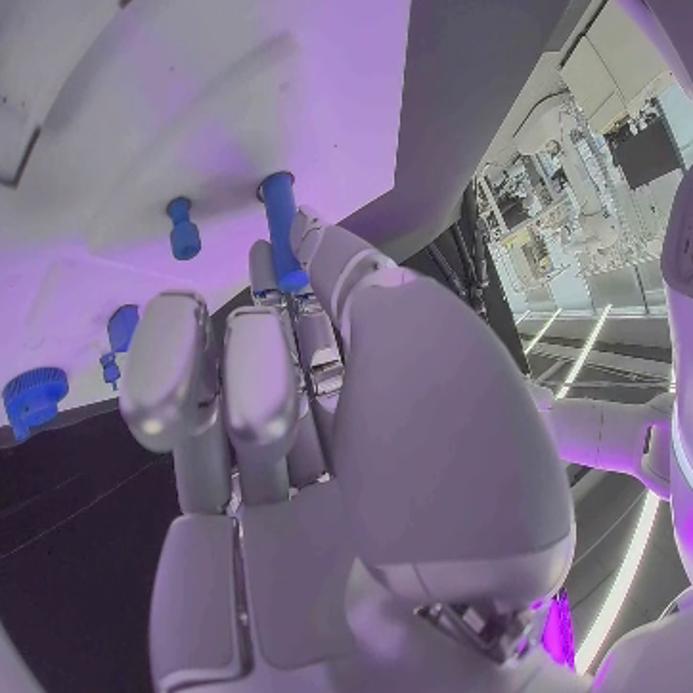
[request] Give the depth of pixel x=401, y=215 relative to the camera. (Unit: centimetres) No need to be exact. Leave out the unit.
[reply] 31
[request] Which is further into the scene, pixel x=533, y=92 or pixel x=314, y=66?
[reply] pixel x=533, y=92
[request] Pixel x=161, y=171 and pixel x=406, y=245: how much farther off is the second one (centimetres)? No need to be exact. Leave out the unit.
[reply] 41
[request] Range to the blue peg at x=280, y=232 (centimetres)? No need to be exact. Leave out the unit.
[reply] 12
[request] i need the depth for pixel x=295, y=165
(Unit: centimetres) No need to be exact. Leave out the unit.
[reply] 13
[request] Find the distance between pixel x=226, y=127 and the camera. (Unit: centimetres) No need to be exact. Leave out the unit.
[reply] 8
